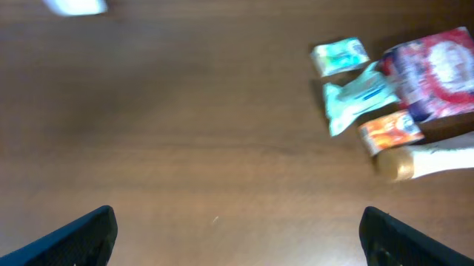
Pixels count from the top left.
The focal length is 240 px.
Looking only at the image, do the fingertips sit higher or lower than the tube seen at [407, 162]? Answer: Lower
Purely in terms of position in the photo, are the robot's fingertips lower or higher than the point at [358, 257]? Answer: Higher
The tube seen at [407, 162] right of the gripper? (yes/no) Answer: Yes
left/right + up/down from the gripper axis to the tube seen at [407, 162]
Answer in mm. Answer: 241 millimetres to the right / 107 millimetres down
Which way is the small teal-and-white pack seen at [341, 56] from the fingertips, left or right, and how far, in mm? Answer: 179 millimetres to the right
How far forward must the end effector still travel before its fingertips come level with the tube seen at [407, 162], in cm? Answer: 21.6 centimetres
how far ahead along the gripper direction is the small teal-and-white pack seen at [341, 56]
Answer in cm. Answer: 35.3 centimetres
